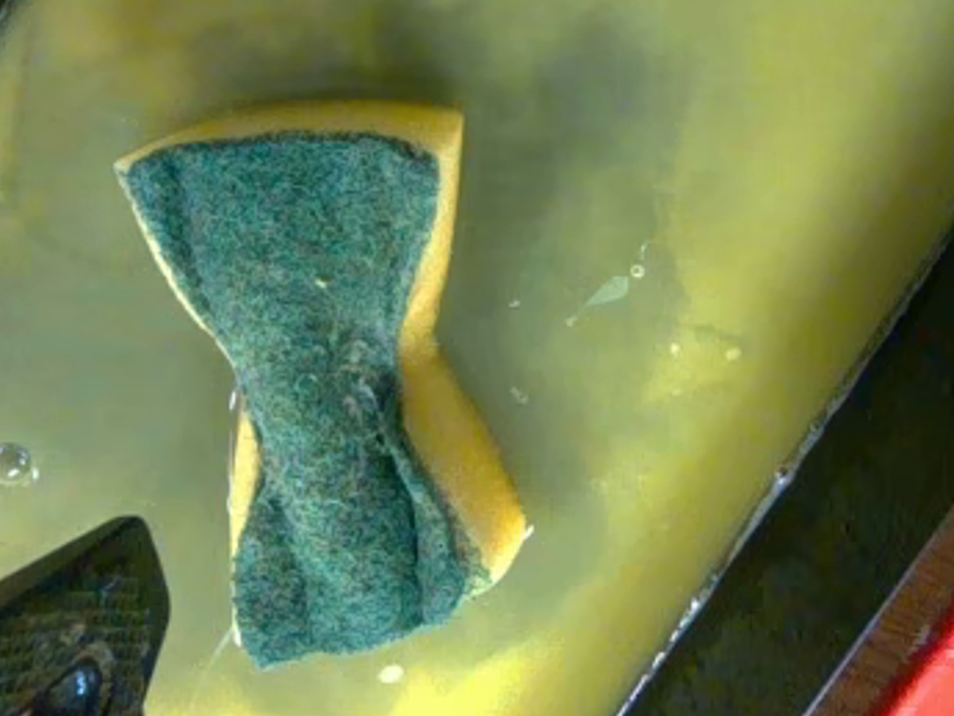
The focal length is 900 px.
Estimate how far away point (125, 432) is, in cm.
17.0
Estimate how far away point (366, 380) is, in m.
0.15
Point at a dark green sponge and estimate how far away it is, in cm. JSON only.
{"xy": [286, 217], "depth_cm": 13.9}
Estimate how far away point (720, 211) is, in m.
0.18
